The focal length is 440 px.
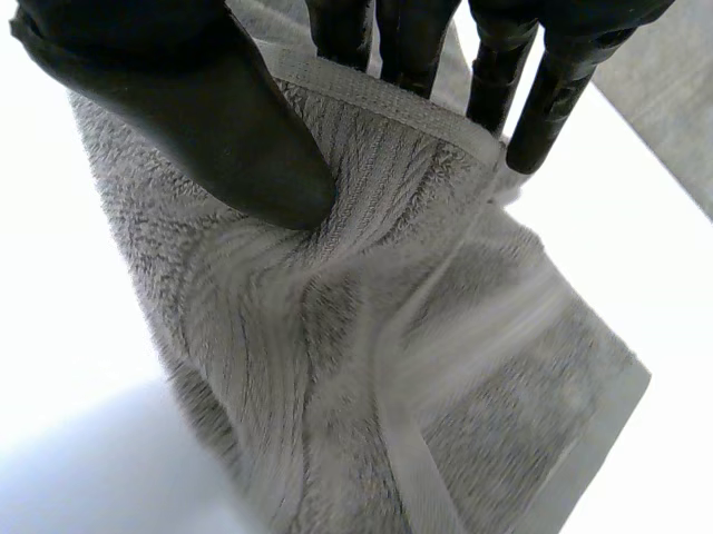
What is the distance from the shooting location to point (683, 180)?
0.570 metres

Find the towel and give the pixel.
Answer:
(389,368)

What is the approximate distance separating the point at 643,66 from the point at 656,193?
0.215 m

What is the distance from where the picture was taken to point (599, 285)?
1.191ft

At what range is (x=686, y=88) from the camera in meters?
0.559

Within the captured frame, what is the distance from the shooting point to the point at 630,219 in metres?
0.438

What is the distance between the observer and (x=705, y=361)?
0.365 m

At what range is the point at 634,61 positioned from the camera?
60.4cm

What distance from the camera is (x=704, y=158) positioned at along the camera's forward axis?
550 millimetres

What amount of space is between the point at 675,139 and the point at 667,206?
0.455 ft

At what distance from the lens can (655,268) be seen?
41.1cm

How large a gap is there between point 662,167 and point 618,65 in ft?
0.568

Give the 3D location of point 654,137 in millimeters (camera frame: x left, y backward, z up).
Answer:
(-412, -593, 172)

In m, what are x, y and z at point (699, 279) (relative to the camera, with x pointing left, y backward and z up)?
(-0.347, -0.435, -0.017)
